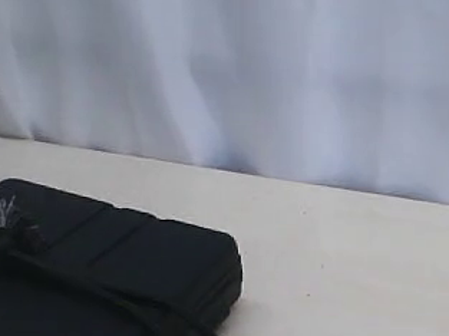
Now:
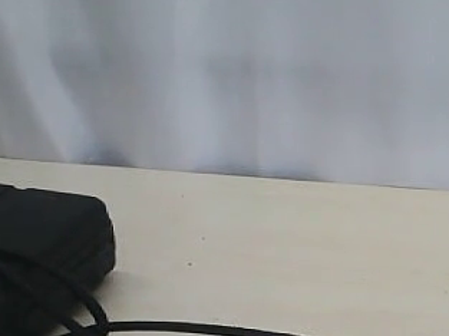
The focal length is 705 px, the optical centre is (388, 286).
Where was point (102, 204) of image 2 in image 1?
[232, 240]
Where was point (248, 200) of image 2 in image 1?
[366, 220]
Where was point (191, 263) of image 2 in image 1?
[308, 292]
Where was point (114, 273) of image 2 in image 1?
[238, 302]
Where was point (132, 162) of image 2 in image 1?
[258, 169]
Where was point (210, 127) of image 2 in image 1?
[334, 141]
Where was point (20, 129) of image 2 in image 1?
[157, 130]
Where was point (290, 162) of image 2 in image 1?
[409, 181]
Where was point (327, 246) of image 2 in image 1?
[441, 282]
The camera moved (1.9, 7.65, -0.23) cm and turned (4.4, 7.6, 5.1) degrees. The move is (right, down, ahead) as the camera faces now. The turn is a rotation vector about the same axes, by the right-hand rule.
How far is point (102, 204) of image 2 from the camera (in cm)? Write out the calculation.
In image 1: (232, 240)
Lens distortion: small
Corrected for the turn = (232, 240) rotated by (-4.4, -7.6, -5.1) degrees = (129, 312)
Disparity in y = 312 - 204 = 108 px
Pixels from centre = 312 - 286 = 26 px
Depth = (focal length * move down - pixels from centre * move ahead) / disparity = (705 * 7.65 - 26 * (-0.23)) / 108 = (5393.25 - (-5.98)) / 108 = 5399.23 / 108 = 50.0 cm
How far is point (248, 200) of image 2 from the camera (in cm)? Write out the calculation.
In image 1: (366, 220)
Lens distortion: small
Corrected for the turn = (366, 220) rotated by (-4.4, -7.6, -5.1) degrees = (268, 280)
Disparity in y = 280 - 200 = 80 px
Pixels from centre = 280 - 286 = -6 px
Depth = (focal length * move down - pixels from centre * move ahead) / disparity = (705 * 7.65 - (-6) * (-0.23)) / 80 = (5393.25 - 1.38) / 80 = 5391.87 / 80 = 67.4 cm
